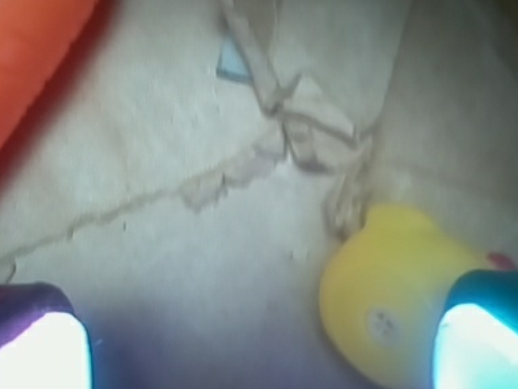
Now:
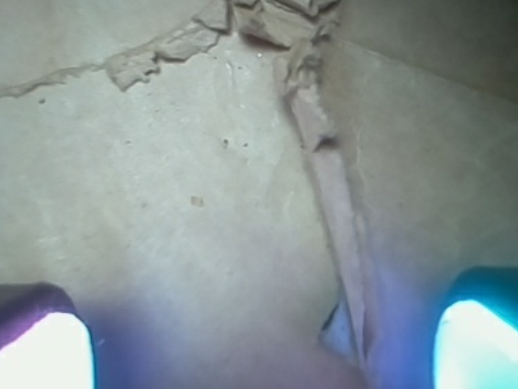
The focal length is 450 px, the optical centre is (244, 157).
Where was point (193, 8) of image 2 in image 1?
[251, 137]
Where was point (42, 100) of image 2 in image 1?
[124, 226]
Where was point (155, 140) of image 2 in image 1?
[228, 256]
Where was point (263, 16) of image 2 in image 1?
[314, 144]
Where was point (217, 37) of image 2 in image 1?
[275, 163]
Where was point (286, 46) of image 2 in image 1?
[335, 170]
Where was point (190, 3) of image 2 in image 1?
[248, 132]
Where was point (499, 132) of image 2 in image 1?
[509, 230]
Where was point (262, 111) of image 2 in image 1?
[316, 225]
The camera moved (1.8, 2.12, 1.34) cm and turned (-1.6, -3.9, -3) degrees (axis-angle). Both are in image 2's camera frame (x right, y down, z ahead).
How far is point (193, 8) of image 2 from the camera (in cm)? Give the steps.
In image 1: (251, 137)
Lens distortion: small
Corrected for the turn = (251, 137) rotated by (1.6, 3.9, 3) degrees = (283, 126)
Parallax in y = 126 - 8 = 118 px
Pixels from centre = 126 - 157 = -31 px
Depth = (focal length · move down - pixels from centre · move ahead) / parallax = (450 · 2.12 - (-31) · 1.34) / 118 = (954 - (-41.54)) / 118 = 995.54 / 118 = 8.4 cm
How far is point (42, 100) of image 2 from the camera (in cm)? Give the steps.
In image 1: (124, 226)
Lens distortion: small
Corrected for the turn = (124, 226) rotated by (1.6, 3.9, 3) degrees = (154, 207)
Parallax in x = 154 - 42 = 112 px
Pixels from centre = 154 - 244 = -90 px
Depth = (focal length · move right - pixels from centre · move ahead) / parallax = (450 · 1.8 - (-90) · 1.34) / 112 = (810 - (-120.6)) / 112 = 930.6 / 112 = 8.3 cm
